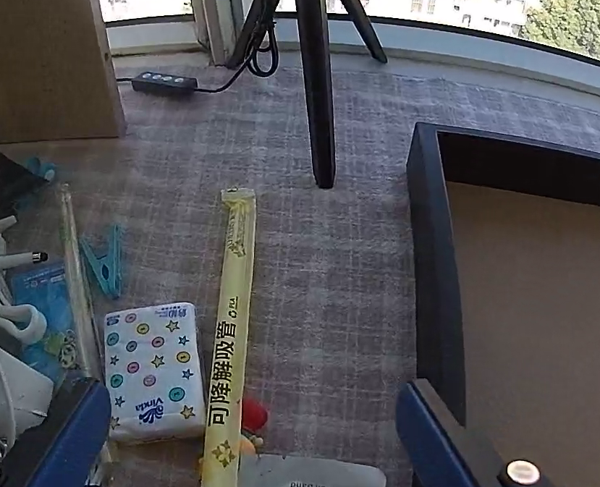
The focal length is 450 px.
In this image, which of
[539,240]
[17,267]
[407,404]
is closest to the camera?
[407,404]

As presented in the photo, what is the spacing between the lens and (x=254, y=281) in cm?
28.1

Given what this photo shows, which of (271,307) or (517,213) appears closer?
(271,307)

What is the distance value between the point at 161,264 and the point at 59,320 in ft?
0.255

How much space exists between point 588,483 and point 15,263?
405 mm

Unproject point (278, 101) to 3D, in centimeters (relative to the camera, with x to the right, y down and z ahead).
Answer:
(-1.7, -12.5, 38.0)

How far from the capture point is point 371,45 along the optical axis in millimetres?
382

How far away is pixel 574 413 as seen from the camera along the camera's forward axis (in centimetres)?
22.7

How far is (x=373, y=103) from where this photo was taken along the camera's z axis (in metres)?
0.381

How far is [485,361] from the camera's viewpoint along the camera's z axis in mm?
249

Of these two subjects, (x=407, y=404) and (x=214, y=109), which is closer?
(x=407, y=404)

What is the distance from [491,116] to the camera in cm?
37.7

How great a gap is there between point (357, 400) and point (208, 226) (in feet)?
0.505

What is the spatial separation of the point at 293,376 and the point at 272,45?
235mm

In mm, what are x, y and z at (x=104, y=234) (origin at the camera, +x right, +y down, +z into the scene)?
(-140, -8, 300)

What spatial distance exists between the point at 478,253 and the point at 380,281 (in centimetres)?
7.5

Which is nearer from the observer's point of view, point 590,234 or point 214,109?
point 590,234

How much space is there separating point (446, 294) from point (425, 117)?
0.205 m

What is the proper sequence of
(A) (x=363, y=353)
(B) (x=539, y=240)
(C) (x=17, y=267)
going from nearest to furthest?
(A) (x=363, y=353) → (C) (x=17, y=267) → (B) (x=539, y=240)

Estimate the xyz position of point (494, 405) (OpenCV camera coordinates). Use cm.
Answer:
(11.7, 9.3, 23.3)

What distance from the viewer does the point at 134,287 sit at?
276mm

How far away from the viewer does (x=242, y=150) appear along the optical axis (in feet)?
1.134

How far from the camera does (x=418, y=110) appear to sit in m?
0.378
